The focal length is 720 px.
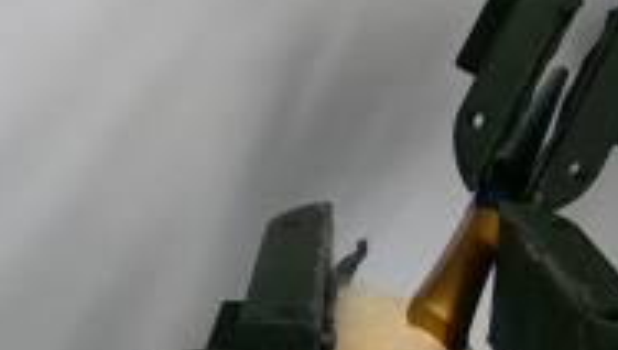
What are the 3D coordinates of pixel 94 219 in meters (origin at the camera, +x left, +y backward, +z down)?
(0.063, -0.216, 0.013)

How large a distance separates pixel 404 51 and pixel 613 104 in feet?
0.567

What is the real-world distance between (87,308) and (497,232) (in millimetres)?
139

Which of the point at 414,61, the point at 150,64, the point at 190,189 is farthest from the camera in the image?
the point at 414,61

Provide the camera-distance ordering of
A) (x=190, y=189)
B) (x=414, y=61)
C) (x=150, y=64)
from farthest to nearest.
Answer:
(x=414, y=61), (x=150, y=64), (x=190, y=189)

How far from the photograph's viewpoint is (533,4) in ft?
0.380

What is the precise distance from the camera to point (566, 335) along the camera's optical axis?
7.3 cm

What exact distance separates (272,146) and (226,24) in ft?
0.187

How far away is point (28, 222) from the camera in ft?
0.696

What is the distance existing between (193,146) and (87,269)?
5.4 centimetres

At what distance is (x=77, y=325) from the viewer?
0.648 ft

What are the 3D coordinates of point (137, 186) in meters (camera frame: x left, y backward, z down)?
(0.053, -0.226, 0.004)

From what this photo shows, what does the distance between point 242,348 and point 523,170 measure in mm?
72

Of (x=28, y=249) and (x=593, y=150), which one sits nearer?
(x=593, y=150)

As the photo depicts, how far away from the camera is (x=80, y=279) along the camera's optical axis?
0.205m

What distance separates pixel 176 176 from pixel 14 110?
55 mm

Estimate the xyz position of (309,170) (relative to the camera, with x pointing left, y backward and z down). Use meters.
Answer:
(0.000, -0.242, -0.001)

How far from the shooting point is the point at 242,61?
10.36 inches

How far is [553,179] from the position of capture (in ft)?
0.390

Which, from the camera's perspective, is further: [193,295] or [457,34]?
[457,34]

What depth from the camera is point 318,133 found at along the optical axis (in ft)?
0.824

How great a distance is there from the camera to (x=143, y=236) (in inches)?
8.53

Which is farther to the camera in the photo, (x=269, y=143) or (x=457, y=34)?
(x=457, y=34)
